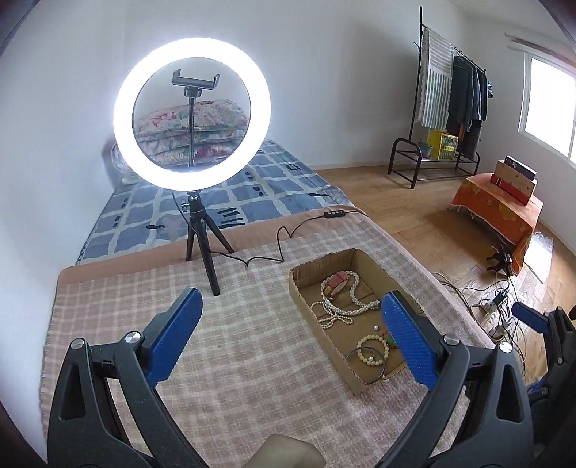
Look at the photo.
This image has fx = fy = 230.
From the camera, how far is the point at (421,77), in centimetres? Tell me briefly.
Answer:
Looks like 128.7 centimeters.
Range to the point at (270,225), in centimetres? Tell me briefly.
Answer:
Around 64.0 centimeters.
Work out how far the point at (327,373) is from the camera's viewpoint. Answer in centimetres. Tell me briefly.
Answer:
The point at (327,373) sits about 31.1 centimeters away.
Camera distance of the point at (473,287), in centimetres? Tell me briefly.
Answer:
82.8 centimeters from the camera.
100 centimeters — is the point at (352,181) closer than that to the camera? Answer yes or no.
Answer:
no
